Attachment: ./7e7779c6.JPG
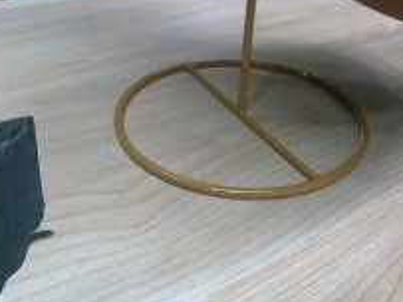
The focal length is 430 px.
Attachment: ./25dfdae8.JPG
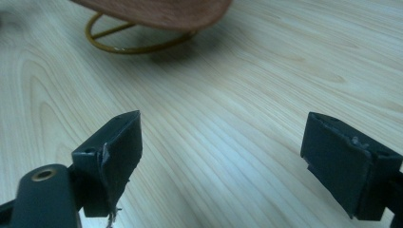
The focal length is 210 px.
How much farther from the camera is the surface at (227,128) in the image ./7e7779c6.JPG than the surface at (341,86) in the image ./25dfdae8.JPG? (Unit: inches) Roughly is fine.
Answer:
4 inches.
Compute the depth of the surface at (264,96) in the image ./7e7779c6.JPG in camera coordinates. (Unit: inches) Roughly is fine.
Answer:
About 12 inches.
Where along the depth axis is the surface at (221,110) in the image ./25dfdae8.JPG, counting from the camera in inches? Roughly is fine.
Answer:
About 7 inches.
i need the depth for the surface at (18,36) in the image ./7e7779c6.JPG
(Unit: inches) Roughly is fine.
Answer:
About 15 inches.
